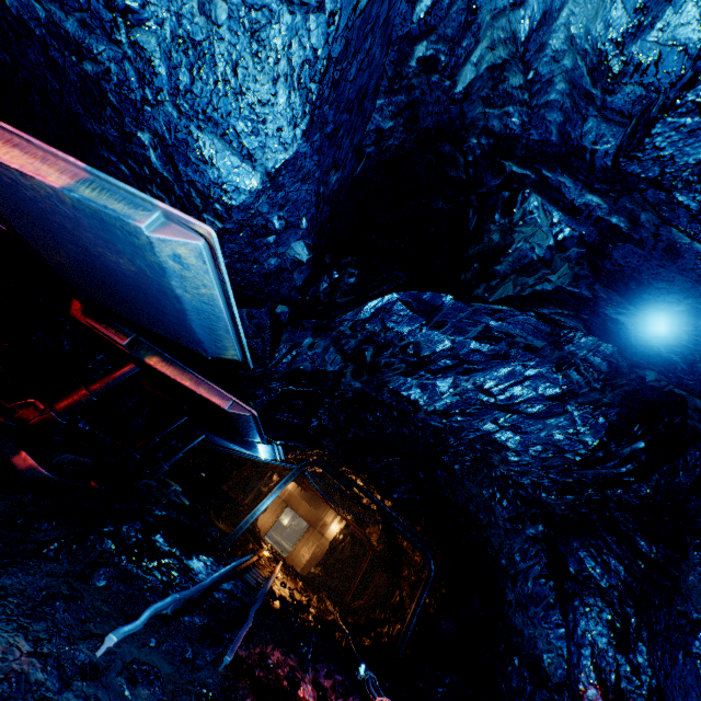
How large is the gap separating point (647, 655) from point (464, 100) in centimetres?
670

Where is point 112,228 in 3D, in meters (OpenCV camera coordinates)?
(-1.41, -0.72, 2.07)

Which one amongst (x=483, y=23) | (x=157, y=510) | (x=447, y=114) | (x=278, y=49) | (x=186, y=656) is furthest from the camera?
(x=157, y=510)

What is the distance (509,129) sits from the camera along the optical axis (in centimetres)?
259

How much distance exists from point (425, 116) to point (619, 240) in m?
1.78

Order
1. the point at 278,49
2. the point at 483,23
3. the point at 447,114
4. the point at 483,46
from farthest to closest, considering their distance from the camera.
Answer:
1. the point at 447,114
2. the point at 483,46
3. the point at 483,23
4. the point at 278,49

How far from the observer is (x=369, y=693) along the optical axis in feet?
19.0

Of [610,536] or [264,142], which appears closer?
[264,142]

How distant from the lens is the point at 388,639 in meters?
10.5

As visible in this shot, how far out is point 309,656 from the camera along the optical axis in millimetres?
5961

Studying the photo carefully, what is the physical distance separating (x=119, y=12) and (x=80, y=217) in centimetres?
117

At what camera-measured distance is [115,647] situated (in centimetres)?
273

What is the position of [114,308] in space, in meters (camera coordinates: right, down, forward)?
(-2.26, -0.40, 3.36)

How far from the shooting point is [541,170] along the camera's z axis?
9.09 feet

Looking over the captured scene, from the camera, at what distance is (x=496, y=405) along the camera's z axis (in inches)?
144

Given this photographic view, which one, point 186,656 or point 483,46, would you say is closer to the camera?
point 483,46

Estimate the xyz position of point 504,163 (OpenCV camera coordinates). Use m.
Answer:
(1.29, -1.57, 2.95)

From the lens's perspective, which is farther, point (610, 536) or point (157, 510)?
point (157, 510)

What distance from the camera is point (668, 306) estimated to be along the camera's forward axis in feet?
9.02

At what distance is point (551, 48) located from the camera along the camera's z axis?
204 cm

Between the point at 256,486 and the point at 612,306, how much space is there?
20.0 metres

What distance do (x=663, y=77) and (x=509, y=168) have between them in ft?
3.82

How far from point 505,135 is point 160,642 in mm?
5288
